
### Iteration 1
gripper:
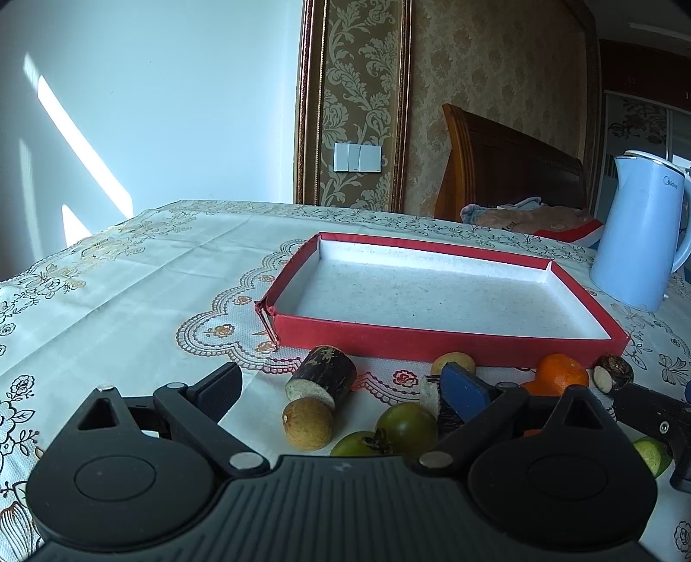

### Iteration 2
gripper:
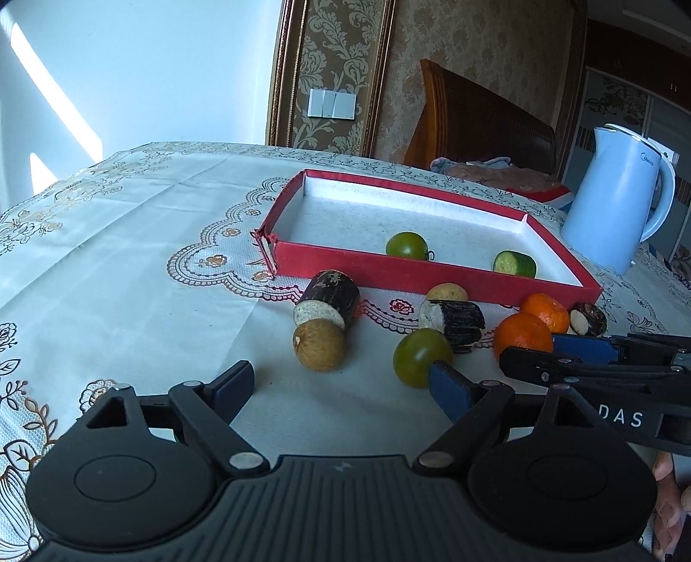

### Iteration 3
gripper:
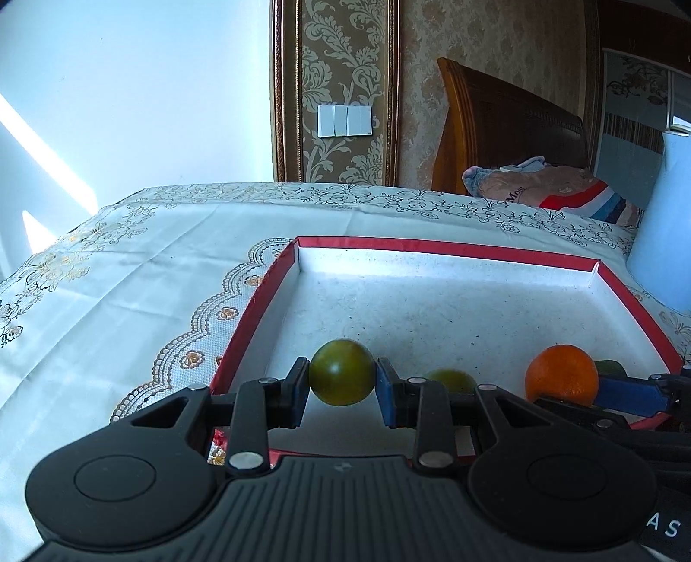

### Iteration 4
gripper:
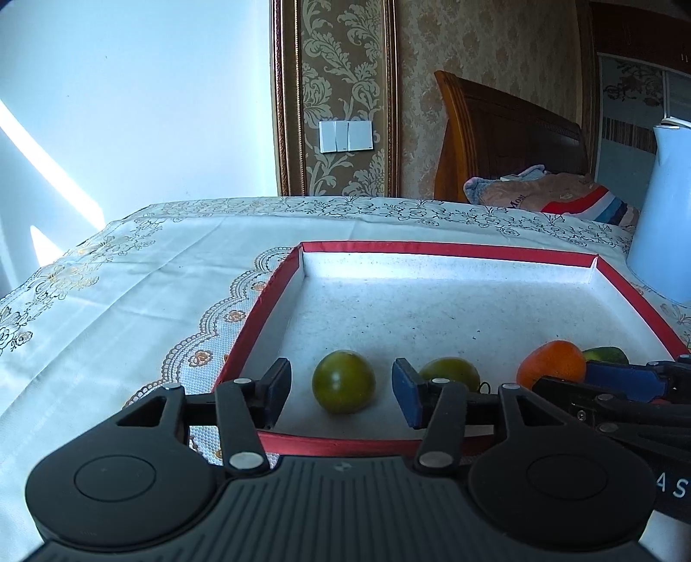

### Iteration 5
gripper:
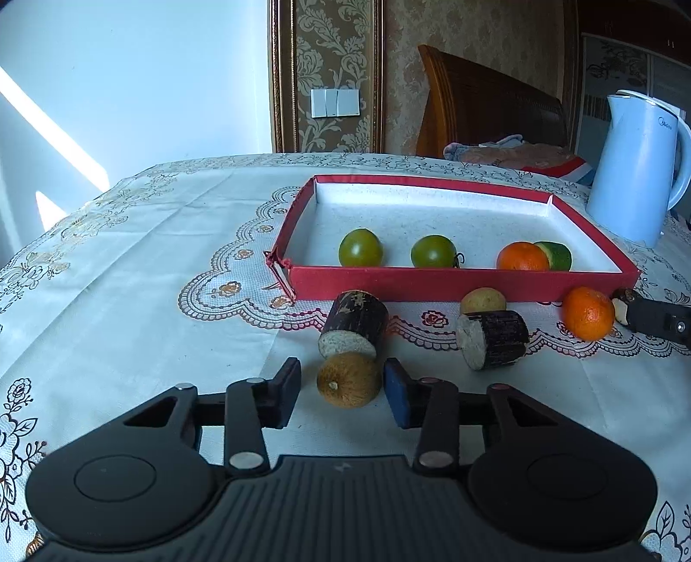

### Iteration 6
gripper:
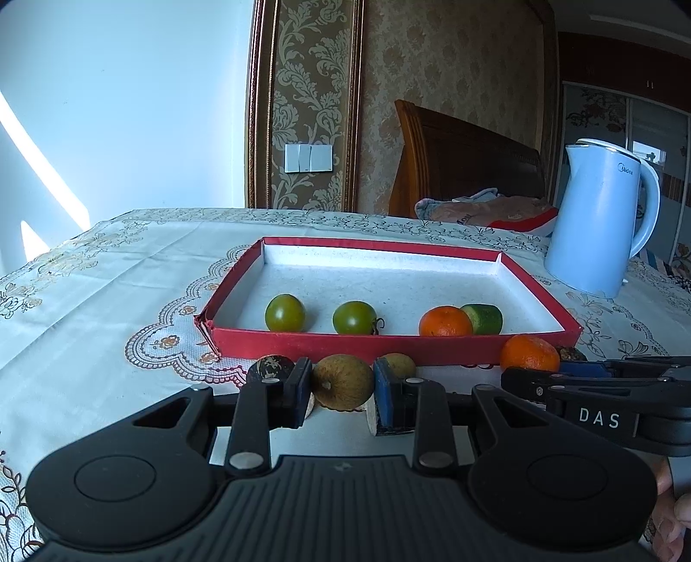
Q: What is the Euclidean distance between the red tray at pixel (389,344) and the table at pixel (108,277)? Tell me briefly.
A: About 0.363 m apart.
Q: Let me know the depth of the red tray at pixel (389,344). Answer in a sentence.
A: It's roughly 0.223 m from the lens.
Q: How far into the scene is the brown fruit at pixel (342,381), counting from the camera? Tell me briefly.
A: About 0.137 m from the camera.
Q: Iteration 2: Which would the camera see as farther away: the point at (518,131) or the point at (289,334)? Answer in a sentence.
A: I'd go with the point at (518,131).
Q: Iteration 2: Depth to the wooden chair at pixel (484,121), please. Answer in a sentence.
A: I'd estimate 1.333 m.
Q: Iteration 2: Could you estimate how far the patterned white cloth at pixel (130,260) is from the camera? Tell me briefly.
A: 0.234 m from the camera.
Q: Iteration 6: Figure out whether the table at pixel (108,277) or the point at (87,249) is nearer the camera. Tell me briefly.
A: The table at pixel (108,277), it seems.
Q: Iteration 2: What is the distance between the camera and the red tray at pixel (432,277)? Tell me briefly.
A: Depth: 0.236 m.
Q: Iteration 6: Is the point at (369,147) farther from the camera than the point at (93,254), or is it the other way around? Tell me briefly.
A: The point at (369,147).
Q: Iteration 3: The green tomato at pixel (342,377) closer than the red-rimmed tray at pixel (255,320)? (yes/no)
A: Yes.
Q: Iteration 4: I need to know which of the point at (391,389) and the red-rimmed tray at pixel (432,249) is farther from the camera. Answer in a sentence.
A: That would be the red-rimmed tray at pixel (432,249).
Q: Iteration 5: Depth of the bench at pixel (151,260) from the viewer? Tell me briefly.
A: Estimated at 0.275 m.
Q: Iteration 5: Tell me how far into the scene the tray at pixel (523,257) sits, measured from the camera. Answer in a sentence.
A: It's 0.217 m away.
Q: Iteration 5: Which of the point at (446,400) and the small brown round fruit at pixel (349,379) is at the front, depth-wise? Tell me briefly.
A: The point at (446,400), by the look of it.
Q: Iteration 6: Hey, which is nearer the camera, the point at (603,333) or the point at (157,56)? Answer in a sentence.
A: The point at (603,333) is nearer the lens.
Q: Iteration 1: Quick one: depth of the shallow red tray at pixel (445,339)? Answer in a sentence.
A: The depth is 0.215 m.
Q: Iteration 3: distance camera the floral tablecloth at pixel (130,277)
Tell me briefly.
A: 0.289 m from the camera.
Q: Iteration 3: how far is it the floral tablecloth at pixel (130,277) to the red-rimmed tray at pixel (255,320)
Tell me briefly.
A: Estimated: 0.193 m.
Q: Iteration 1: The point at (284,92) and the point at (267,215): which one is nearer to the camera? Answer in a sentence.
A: The point at (267,215) is nearer the lens.
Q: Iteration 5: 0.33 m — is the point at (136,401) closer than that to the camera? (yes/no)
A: Yes.
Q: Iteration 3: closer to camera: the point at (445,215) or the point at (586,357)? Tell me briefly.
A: The point at (586,357).
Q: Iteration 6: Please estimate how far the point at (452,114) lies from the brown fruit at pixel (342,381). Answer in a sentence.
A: My estimate is 1.674 m.
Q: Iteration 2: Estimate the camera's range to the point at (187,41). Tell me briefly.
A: Roughly 0.601 m from the viewpoint.
